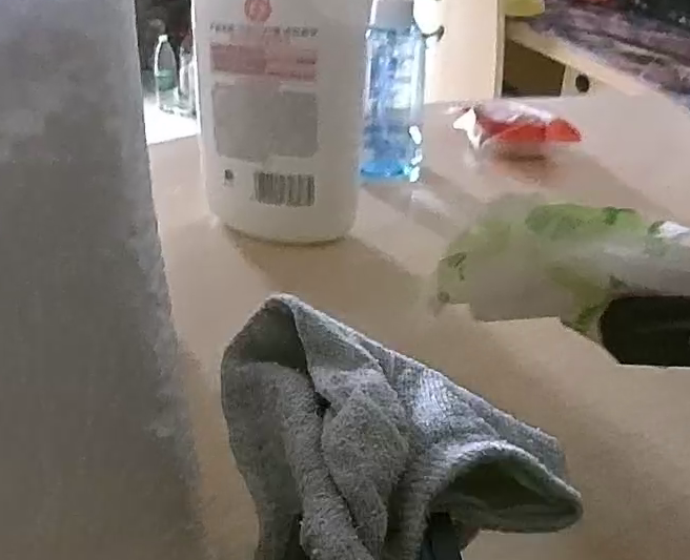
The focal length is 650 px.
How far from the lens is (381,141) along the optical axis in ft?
1.175

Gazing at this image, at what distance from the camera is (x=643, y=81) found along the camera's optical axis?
0.624 m

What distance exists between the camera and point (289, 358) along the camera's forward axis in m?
0.142

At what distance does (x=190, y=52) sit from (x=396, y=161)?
2.375 m

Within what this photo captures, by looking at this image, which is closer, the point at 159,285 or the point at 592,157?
the point at 159,285

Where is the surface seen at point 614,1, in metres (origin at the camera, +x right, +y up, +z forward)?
(0.477, 0.522, 1.032)

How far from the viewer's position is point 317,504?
108 millimetres

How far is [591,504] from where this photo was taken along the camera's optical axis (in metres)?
0.188

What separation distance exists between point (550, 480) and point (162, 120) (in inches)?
100.89

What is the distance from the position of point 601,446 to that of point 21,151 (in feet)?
0.660

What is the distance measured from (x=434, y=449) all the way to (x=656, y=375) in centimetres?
16.3

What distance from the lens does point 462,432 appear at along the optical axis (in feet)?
0.410

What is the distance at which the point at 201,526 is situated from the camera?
14.0 cm

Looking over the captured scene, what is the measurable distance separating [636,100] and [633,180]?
0.204m

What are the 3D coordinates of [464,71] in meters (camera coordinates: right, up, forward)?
(0.171, 0.310, 0.911)

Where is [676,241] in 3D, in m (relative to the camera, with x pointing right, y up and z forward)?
(0.093, 0.013, 0.166)

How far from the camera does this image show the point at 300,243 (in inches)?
12.15

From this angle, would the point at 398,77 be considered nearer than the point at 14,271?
No

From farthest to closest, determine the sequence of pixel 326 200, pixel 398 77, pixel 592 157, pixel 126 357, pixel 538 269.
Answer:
pixel 592 157
pixel 398 77
pixel 326 200
pixel 538 269
pixel 126 357

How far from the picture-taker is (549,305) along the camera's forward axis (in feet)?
0.598

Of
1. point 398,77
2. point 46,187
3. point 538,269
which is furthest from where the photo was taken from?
point 398,77

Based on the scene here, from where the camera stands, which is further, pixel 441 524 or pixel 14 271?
pixel 441 524

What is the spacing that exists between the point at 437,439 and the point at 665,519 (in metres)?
0.114
